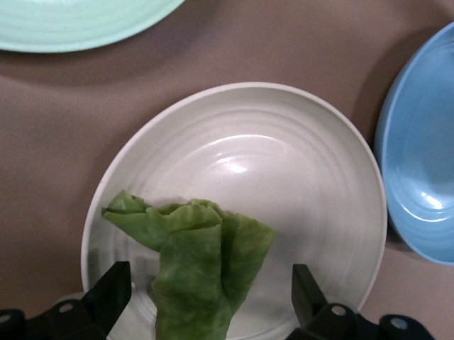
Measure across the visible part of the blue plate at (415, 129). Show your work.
True span ≈ 14.0 cm
Opposite edges: (414, 54), (414, 251)
Span in the image = 251 - 54 = 197 px
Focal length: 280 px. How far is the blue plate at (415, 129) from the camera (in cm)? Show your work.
Depth = focal length * true span / span in the image = 280 * 14.0 / 197 = 19.9 cm
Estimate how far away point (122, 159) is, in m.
0.132
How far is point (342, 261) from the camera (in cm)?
20.0
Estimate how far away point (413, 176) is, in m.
0.220
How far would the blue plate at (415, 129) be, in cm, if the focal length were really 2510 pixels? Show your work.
Depth = focal length * true span / span in the image = 2510 * 14.0 / 197 = 178.4 cm
